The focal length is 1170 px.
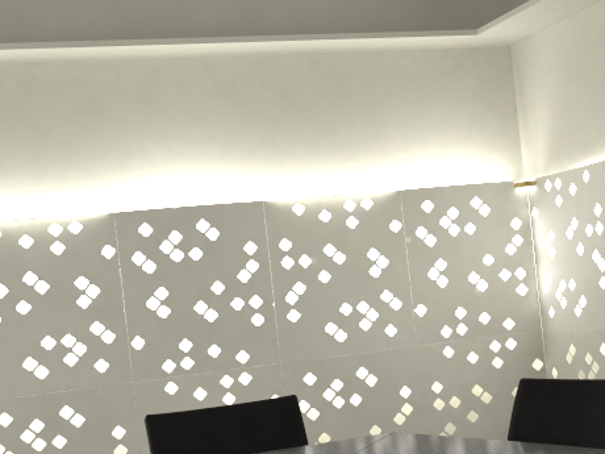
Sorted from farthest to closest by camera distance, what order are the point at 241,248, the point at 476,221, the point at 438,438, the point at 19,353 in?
the point at 476,221 > the point at 241,248 > the point at 19,353 > the point at 438,438

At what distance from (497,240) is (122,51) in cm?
174

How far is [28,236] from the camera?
4.39m

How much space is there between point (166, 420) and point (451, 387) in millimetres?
2120

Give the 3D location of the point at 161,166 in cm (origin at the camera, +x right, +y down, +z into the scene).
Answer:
(-56, -24, 470)

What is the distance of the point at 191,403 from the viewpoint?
4.53 m

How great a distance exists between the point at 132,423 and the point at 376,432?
1.07 meters

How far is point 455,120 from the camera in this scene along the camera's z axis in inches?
202

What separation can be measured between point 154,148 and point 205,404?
1.04 metres

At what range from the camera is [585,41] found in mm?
4670

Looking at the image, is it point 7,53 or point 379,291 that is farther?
point 379,291

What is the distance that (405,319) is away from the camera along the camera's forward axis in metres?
4.82

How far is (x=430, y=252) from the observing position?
192 inches

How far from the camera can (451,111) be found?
5125 mm

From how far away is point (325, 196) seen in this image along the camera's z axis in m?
4.78

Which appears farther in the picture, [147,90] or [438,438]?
[147,90]

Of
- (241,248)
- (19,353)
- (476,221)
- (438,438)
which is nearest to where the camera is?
(438,438)

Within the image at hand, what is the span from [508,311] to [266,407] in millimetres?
2141

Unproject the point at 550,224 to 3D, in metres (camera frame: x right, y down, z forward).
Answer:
(1.04, -0.01, 4.90)

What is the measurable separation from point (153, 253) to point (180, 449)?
1633mm

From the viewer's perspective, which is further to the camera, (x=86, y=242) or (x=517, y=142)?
(x=517, y=142)

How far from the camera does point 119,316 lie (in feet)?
14.6

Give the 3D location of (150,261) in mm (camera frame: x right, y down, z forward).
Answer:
(-603, 138, 4654)
